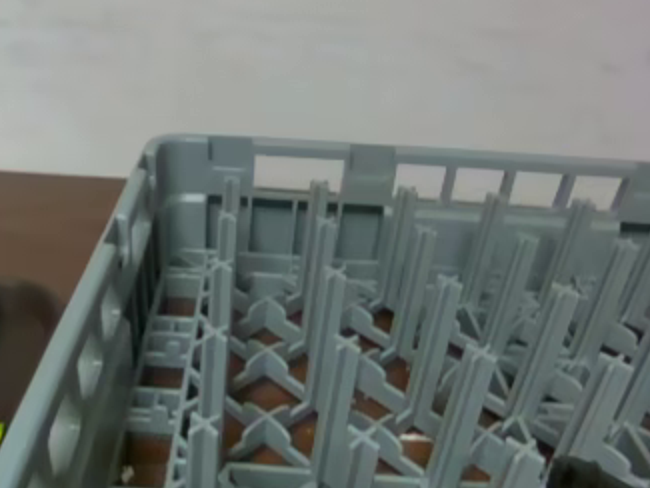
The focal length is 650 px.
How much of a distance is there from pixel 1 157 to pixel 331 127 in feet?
1.00

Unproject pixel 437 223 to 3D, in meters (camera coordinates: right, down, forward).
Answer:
(0.068, -0.012, 0.428)

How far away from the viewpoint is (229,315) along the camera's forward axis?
378mm

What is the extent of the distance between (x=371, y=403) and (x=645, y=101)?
1.255 ft

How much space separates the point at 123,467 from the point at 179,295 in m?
0.15

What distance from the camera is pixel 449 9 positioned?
1.772 feet

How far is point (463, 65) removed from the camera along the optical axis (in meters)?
0.56

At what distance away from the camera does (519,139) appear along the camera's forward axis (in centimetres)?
59.3

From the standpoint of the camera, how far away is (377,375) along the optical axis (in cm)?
36.0

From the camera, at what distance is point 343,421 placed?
0.870 ft

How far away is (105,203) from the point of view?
1.771ft

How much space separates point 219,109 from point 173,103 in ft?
0.13

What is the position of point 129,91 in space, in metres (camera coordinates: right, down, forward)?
(-0.170, -0.133, 0.550)

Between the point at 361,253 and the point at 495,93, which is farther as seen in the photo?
the point at 495,93

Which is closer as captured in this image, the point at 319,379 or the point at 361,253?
the point at 319,379

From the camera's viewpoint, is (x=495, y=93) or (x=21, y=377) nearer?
(x=21, y=377)

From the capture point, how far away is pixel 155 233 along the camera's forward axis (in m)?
0.40

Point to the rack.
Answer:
(457, 381)
